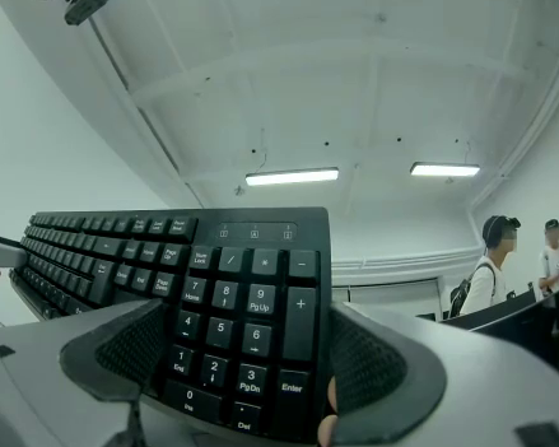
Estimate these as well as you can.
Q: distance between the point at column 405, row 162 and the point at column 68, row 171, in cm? approximately 407.5 cm
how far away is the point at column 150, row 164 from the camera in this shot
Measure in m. approximately 2.260 m
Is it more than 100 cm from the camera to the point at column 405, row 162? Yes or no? yes
